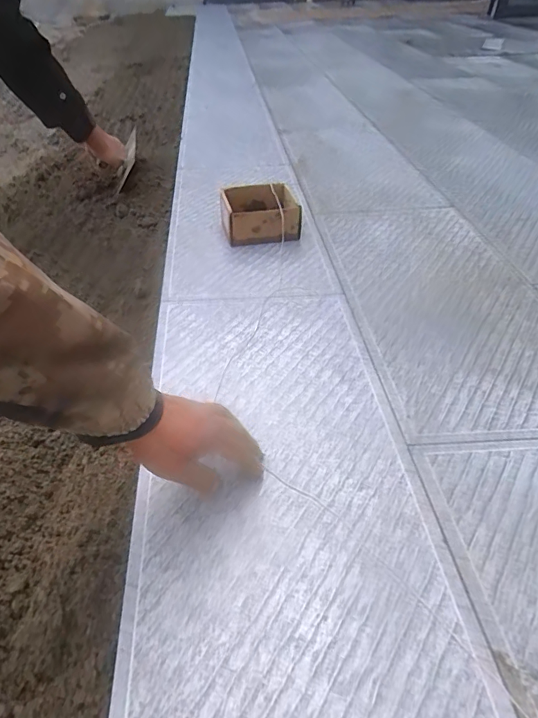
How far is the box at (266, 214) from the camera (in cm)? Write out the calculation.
Edges: (220, 214), (302, 215)
Physical size ~ 16.1 cm
Size in the image = sqrt((302 - 220)**2 + (215 - 214)**2) = 82 px
Focal length ~ 480 px
Depth = focal length * physical size / size in the image = 480 * 16.1 / 82 = 94.2 cm
